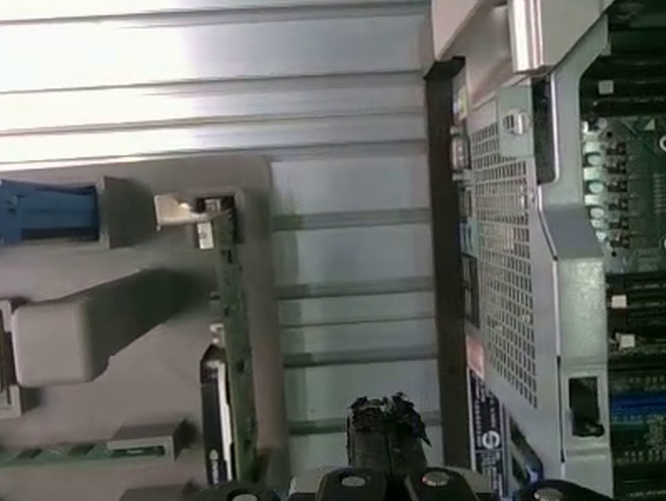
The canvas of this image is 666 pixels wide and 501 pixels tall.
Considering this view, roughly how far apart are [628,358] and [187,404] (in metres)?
0.25

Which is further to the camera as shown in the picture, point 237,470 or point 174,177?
point 174,177

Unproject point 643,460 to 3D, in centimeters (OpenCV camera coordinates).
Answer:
(17.6, 11.9, 36.8)

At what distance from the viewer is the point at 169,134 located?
375mm

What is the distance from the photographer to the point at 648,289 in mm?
359

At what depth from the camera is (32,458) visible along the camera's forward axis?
1.188 ft

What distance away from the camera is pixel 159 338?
14.85 inches

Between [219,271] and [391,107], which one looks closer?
[219,271]

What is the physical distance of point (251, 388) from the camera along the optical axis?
340 mm

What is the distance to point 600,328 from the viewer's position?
0.695ft

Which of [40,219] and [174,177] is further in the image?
[174,177]

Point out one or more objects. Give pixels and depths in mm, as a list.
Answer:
- gpu (222,373): 302 mm

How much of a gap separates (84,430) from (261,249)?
0.14 m

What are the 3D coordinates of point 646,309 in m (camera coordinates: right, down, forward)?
(0.174, 0.033, 0.360)

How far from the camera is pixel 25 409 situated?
0.37 meters

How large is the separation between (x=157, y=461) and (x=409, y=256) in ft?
0.58

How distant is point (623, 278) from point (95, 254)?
0.29 metres

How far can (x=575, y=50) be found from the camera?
8.68 inches
